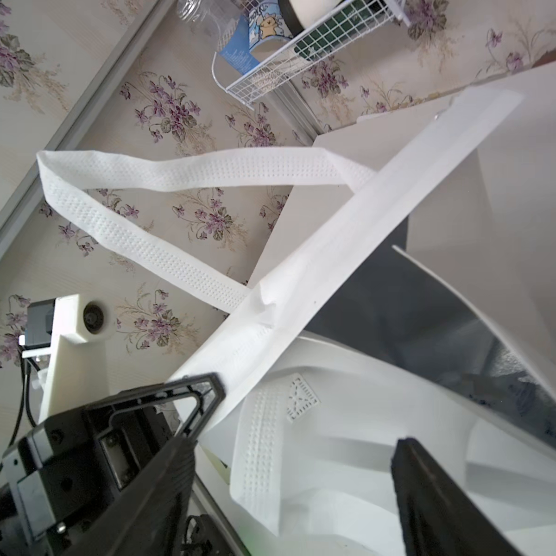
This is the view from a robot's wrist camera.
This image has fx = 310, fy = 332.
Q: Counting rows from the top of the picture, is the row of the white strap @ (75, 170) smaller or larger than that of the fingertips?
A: smaller
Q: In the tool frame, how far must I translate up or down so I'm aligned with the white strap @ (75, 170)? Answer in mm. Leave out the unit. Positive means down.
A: -63
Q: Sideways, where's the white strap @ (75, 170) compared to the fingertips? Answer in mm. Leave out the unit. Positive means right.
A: -104
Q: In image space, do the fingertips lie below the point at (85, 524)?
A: no
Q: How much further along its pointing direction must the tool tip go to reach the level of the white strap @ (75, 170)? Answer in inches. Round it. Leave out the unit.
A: 4
